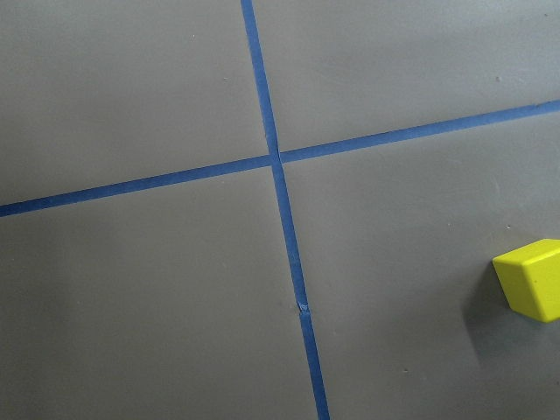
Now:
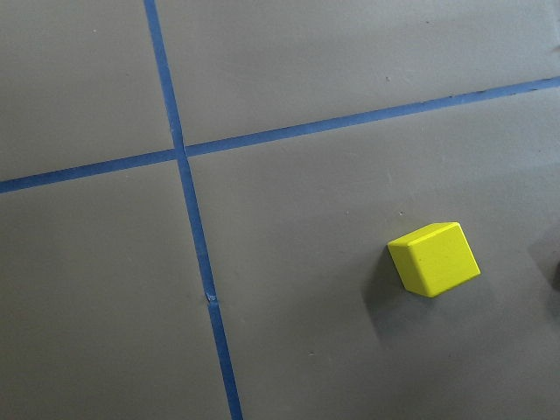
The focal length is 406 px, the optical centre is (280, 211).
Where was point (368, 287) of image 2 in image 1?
[469, 305]
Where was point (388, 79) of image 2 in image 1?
[498, 79]
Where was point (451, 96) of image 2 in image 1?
out of view
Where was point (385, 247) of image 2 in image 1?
[489, 262]
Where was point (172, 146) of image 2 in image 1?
[267, 152]
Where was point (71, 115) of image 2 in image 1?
[169, 120]
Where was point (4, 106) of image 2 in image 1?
[107, 112]
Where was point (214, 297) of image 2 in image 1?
[306, 307]
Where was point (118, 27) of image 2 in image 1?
[215, 31]
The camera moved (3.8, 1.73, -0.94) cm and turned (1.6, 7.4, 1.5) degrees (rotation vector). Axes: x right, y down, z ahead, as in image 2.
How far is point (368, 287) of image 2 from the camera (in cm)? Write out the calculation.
In image 1: (469, 305)
Lens distortion: small
Corrected for the turn = (469, 305) rotated by (-1.6, -7.4, -1.5) degrees = (412, 308)
Shift in x = 412 - 368 = 44 px
Pixels from centre = 412 - 280 = 132 px
Depth = (focal length * move right - pixels from centre * move ahead) / shift = (406 * 3.8 - 132 * (-0.94)) / 44 = (1542.8 - (-124.08)) / 44 = 1666.88 / 44 = 37.9 cm
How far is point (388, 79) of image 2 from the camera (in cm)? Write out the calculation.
In image 1: (498, 79)
Lens distortion: small
Corrected for the turn = (498, 79) rotated by (-1.6, -7.4, -1.5) degrees = (430, 94)
Shift in x = 430 - 388 = 42 px
Pixels from centre = 430 - 280 = 150 px
Depth = (focal length * move right - pixels from centre * move ahead) / shift = (406 * 3.8 - 150 * (-0.94)) / 42 = (1542.8 - (-141)) / 42 = 1683.8 / 42 = 40.1 cm
